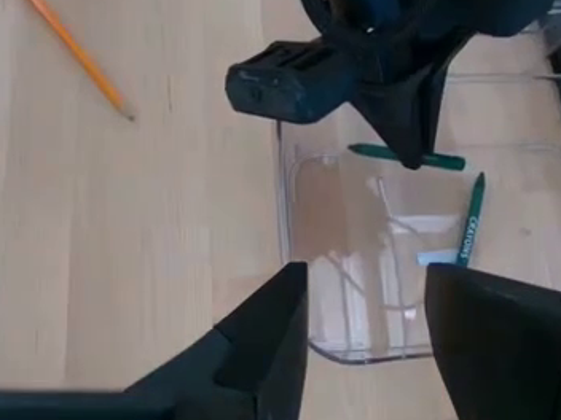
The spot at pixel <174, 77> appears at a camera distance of 0.401 m.
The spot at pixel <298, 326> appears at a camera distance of 0.090 m.
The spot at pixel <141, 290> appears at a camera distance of 0.346 m.
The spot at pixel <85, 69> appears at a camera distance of 0.397 m.
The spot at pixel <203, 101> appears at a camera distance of 0.395 m.
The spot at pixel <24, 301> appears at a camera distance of 0.340 m.
